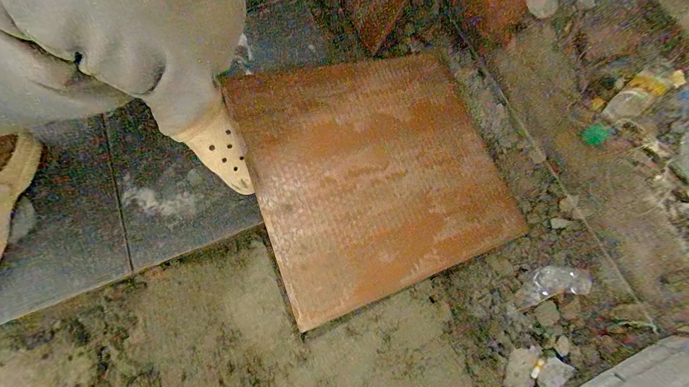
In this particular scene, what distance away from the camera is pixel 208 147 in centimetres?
45.2

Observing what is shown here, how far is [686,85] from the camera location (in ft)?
1.658

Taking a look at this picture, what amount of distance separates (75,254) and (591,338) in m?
0.788

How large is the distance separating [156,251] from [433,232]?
417 millimetres

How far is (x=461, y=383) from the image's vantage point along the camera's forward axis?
414 mm

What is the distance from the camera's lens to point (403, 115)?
535mm

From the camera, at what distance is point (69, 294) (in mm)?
441

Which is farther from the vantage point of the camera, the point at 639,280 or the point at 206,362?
the point at 639,280

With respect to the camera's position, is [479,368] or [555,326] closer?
[479,368]

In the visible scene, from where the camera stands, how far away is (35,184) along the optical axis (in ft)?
1.602

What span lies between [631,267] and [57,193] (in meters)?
0.891

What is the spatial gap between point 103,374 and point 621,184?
2.844 ft

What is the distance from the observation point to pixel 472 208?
0.508 metres

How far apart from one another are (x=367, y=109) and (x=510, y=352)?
0.440m

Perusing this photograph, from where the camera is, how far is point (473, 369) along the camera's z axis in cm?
42.1

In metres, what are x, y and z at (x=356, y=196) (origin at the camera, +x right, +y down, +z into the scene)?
(0.018, 0.004, 0.459)

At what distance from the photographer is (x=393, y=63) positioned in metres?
0.616

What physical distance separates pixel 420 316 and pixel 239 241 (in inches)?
11.30

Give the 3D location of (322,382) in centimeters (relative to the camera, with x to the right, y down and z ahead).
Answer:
(-3.0, 25.0, 41.2)

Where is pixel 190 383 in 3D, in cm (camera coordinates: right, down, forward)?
(-20.4, 25.2, 41.3)

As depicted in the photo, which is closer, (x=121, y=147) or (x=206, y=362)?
(x=206, y=362)
